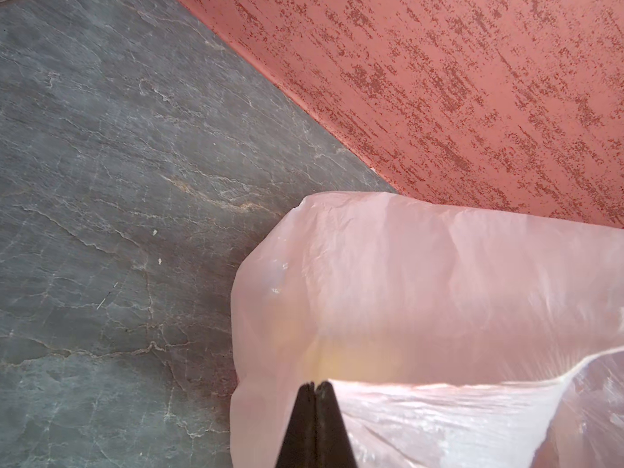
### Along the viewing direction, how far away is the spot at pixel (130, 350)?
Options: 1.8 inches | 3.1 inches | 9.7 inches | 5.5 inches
9.7 inches

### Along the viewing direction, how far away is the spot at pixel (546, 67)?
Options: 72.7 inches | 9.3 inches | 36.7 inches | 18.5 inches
18.5 inches

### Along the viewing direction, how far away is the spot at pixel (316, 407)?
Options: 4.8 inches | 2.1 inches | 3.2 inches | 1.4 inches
3.2 inches

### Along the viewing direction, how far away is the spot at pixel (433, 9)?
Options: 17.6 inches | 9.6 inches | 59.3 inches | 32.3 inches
17.6 inches

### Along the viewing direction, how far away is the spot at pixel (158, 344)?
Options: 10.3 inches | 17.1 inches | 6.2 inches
10.3 inches

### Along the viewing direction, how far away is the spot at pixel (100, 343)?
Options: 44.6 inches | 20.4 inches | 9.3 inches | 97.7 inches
9.3 inches

